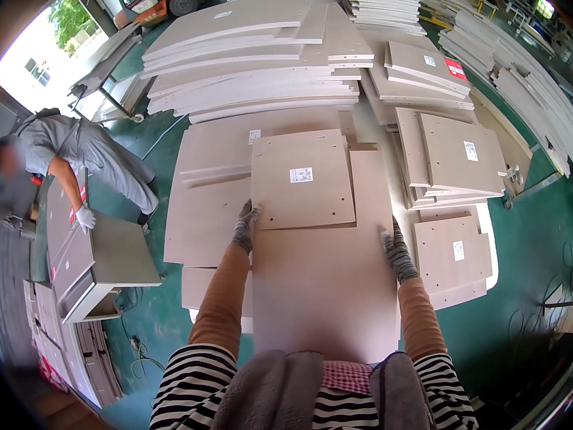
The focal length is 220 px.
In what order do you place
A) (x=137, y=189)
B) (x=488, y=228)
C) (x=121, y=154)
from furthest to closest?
1. (x=137, y=189)
2. (x=121, y=154)
3. (x=488, y=228)

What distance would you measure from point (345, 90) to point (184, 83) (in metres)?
0.517

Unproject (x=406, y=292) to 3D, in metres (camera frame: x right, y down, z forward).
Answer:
(0.260, 0.173, 0.412)

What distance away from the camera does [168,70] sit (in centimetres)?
52.6

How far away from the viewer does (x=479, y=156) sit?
42.4cm

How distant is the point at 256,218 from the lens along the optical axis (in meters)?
0.561

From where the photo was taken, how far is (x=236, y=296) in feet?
1.385

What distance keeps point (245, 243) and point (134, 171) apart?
4.525 feet

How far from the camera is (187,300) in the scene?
0.663 m

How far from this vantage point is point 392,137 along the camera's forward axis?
2.162 feet

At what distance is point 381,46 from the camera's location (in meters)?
0.608

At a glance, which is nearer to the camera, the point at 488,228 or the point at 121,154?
the point at 488,228

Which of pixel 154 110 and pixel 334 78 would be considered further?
pixel 154 110

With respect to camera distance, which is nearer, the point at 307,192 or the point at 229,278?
the point at 229,278

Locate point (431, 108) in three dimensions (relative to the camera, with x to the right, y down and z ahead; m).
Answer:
(0.499, -0.369, 0.577)

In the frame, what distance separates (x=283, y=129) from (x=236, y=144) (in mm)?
176

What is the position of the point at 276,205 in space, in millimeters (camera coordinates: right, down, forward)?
(-27, -24, 580)

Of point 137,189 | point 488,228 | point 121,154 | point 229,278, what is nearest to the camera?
point 229,278

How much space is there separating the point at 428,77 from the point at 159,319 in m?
2.288

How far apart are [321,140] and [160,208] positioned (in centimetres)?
168.7

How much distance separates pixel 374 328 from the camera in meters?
0.458

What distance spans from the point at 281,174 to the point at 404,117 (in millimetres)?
390

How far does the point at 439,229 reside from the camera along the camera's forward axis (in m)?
0.570
